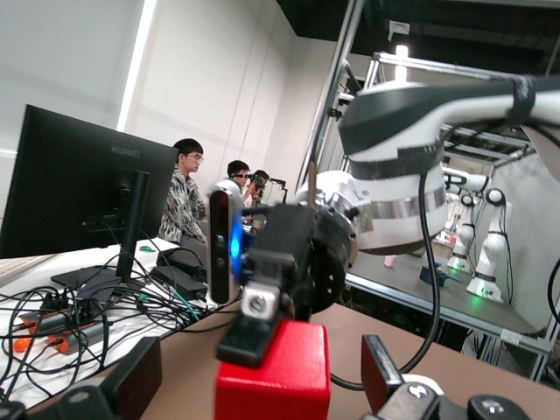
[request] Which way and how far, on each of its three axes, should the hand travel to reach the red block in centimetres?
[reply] 1.3 centimetres to the right, 1.8 centimetres down, 0.9 centimetres back
